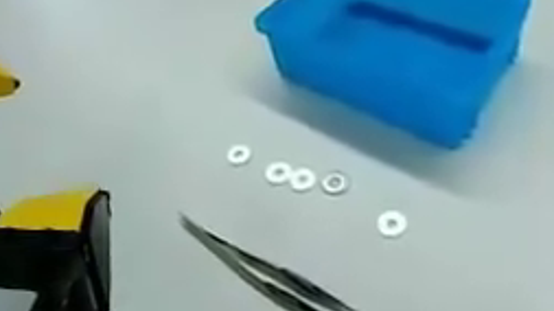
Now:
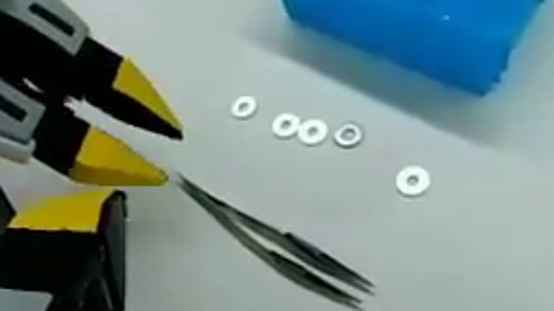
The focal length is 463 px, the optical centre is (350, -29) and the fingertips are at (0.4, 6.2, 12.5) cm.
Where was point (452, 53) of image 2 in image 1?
[427, 111]
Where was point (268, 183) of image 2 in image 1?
[262, 223]
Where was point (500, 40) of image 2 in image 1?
[470, 101]
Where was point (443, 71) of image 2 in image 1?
[419, 127]
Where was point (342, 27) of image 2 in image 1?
[329, 85]
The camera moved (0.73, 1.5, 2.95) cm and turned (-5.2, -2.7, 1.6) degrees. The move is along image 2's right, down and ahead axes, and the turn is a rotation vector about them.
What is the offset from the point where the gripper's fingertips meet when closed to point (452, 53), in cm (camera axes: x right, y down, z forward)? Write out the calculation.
Match in image 1: (427, 111)
Lens distortion: too large to triangulate
Estimated depth ≈ 23.3 cm
Right of the camera ≈ 5.3 cm
Down from the camera ≈ 4.3 cm
Offset = (right, down, depth) − fingertips = (5.3, 4.3, 23.3) − (0.4, 6.2, 12.5) = (4.9, -1.9, 10.8) cm
Would the fingertips close on that exact spot? no
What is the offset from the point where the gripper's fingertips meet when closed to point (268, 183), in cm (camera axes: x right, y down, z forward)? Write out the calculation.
Match in image 1: (262, 223)
Lens distortion: too large to triangulate
Estimated depth ≈ 22.1 cm
Right of the camera ≈ -4.3 cm
Down from the camera ≈ 11.1 cm
Offset = (right, down, depth) − fingertips = (-4.3, 11.1, 22.1) − (0.4, 6.2, 12.5) = (-4.7, 4.9, 9.6) cm
Would the fingertips close on that exact spot? no
